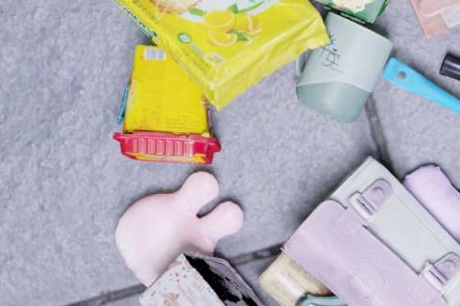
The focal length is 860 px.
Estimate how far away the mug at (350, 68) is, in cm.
100.0
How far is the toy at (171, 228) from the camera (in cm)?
106.0
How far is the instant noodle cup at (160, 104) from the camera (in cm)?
100.3
